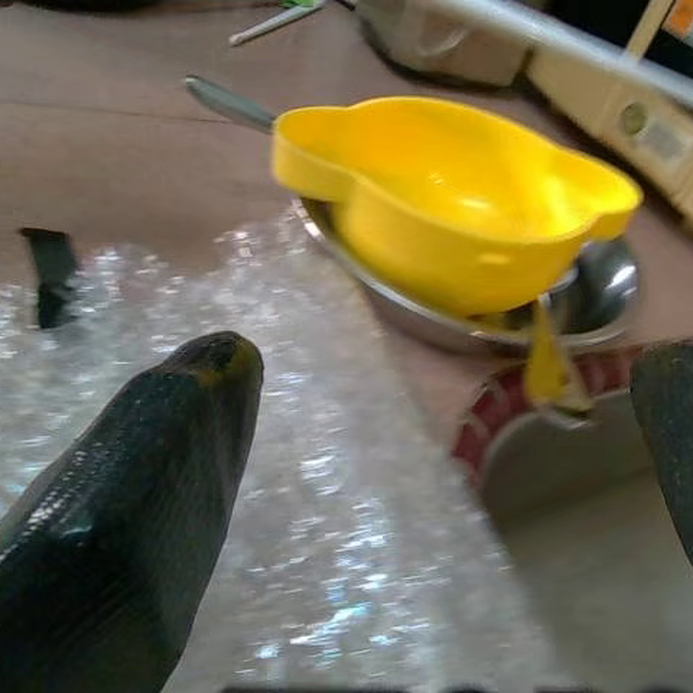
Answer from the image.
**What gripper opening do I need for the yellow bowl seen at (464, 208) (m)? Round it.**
0.12m

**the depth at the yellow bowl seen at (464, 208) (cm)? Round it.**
27cm

